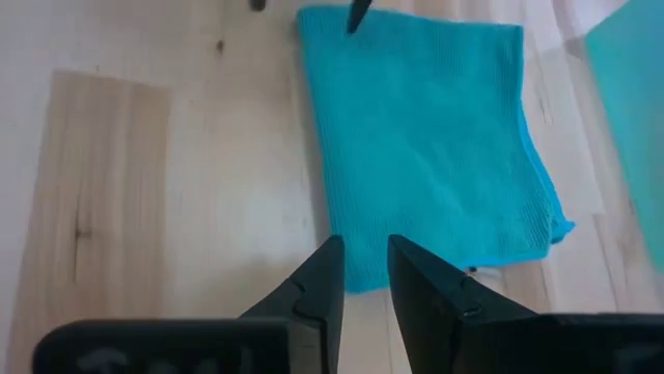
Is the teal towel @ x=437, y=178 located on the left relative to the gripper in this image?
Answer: No.
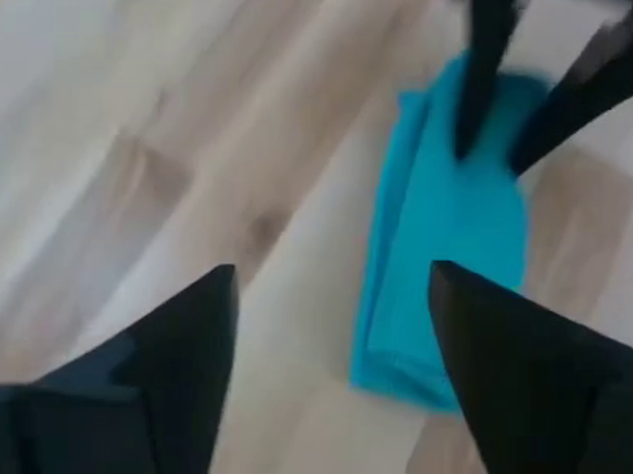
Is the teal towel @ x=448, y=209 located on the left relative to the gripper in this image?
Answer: No.
